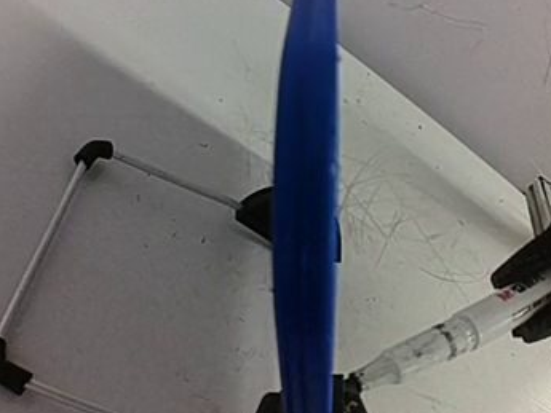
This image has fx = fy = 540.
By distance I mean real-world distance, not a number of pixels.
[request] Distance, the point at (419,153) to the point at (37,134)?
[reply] 433 millimeters
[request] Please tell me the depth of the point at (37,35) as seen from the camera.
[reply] 352 millimeters
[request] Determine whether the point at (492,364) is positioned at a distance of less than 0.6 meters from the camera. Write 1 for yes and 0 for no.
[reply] 1
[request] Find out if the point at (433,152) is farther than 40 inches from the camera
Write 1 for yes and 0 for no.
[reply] 0
